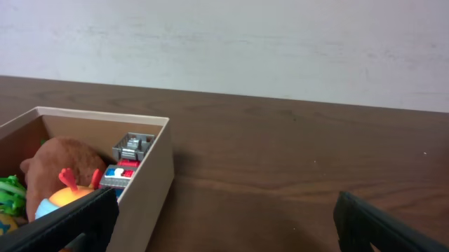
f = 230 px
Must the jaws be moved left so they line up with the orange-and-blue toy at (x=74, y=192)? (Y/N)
Y.
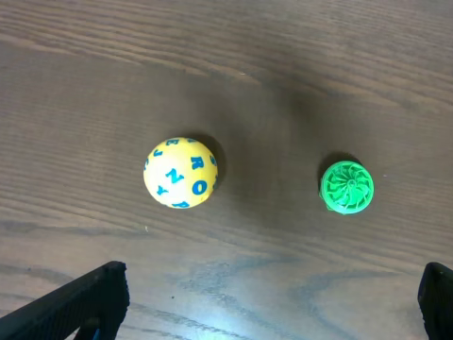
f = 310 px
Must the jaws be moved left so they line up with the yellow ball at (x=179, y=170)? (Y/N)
Y.
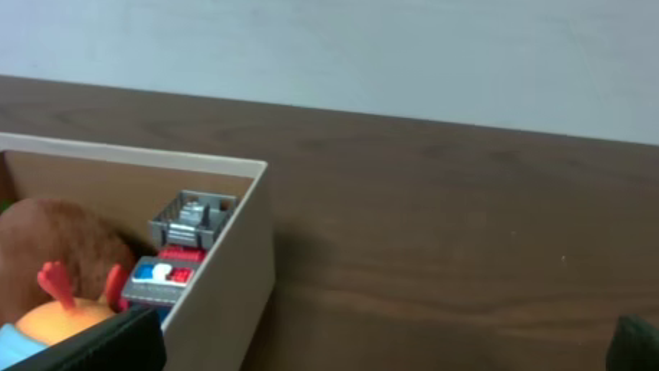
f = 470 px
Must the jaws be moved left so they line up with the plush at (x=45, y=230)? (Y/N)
Y.
